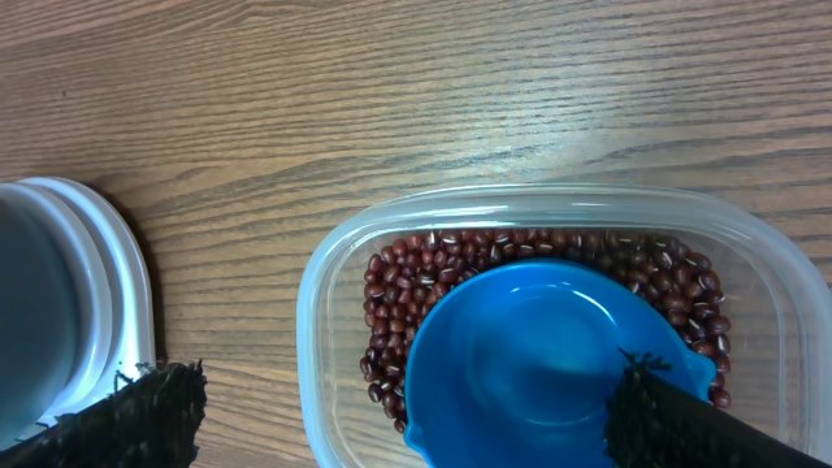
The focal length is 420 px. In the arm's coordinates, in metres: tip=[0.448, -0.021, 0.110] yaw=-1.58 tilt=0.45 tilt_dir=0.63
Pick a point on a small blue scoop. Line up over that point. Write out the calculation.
Small blue scoop: pixel (515, 363)
Going straight down, the gripper lands at: (452, 326)
Gap right in the image ≈ 0.020 m
Gap up in the image ≈ -0.016 m
Image right, in the arm's axes = (cos(yaw), sin(yaw)) = (cos(-1.58), sin(-1.58)) = (-0.009, -1.000)
Image up, in the arm's axes = (-sin(yaw), cos(yaw)) = (1.000, -0.009)
Move = gap right · image right + gap up · image up = 0.020 · (-0.009, -1.000) + (-0.016) · (1.000, -0.009) = (-0.016, -0.020) m
Target = tip + move = (0.448, -0.021) + (-0.016, -0.020) = (0.432, -0.041) m
Length of the move = √((-0.016)² + (-0.020)²) = 0.026 m
Lined up before moving (within 0.02 m)? 0.026 ≥ 0.02, so no
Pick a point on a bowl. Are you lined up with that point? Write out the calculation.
Bowl: pixel (778, 300)
Going straight down, the gripper lands at: (452, 326)
Gap right in the image ≈ 0.090 m
Gap up in the image ≈ 0.015 m
Image right, in the arm's axes = (cos(yaw), sin(yaw)) = (cos(-1.58), sin(-1.58)) = (-0.009, -1.000)
Image up, in the arm's axes = (-sin(yaw), cos(yaw)) = (1.000, -0.009)
Move = gap right · image right + gap up · image up = 0.090 · (-0.009, -1.000) + 0.015 · (1.000, -0.009) = (0.014, -0.090) m
Target = tip + move = (0.448, -0.021) + (0.014, -0.090) = (0.462, -0.111) m
Length of the move = √(0.014² + (-0.090)²) = 0.091 m
Lined up (within 0.02 m)? 0.091 ≥ 0.02, so no
